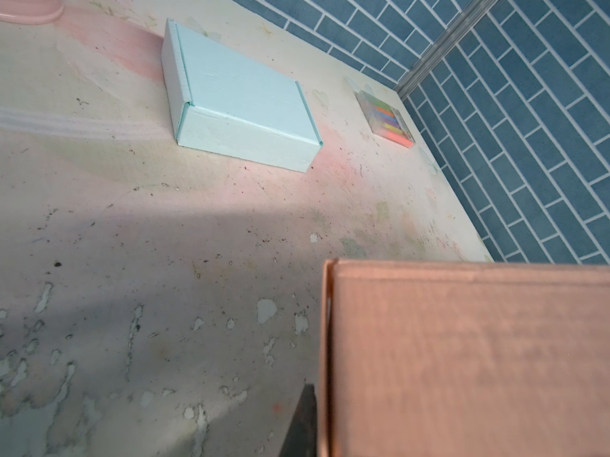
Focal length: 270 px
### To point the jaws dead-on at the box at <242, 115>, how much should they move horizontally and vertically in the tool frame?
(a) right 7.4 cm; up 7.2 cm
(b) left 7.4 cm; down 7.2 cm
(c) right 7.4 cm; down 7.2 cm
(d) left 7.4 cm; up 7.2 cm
(d)

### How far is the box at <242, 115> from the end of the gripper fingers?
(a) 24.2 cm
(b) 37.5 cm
(a)

